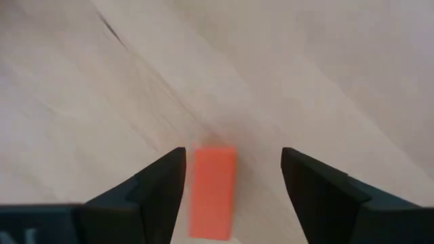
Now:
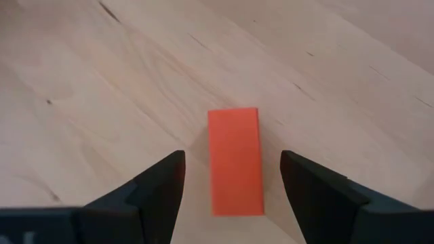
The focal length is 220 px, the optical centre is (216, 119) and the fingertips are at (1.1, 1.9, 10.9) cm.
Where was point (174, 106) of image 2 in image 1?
[163, 130]
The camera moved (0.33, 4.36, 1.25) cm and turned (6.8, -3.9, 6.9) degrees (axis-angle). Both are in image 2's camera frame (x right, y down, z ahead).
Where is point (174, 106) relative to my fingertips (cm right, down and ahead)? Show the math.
Match in image 1: (163, 130)
Lens distortion: small
Corrected for the turn = (163, 130) rotated by (-6.8, 3.9, -6.9) degrees = (181, 162)
Shift in y = 162 - 106 = 56 px
Pixels from centre = 162 - 119 = 43 px
Depth = (focal length · move down - pixels from centre · move ahead) / shift = (220 · 4.36 - 43 · 1.25) / 56 = (959.2 - 53.75) / 56 = 905.45 / 56 = 16.2 cm
Right of the camera = (x - centre x) · depth / focal length = (174 - 216) · 16.2 / 220 = -3.1 cm
Down from the camera = (y - centre y) · depth / focal length = (106 - 119) · 16.2 / 220 = -1.0 cm
From the fingertips = (right, down, depth) - fingertips = (-3.1, -1.0, 16.2) - (1.1, 1.9, 10.9) = (-4.2, -2.9, 5.3) cm
Would the fingertips close on that exact spot? no
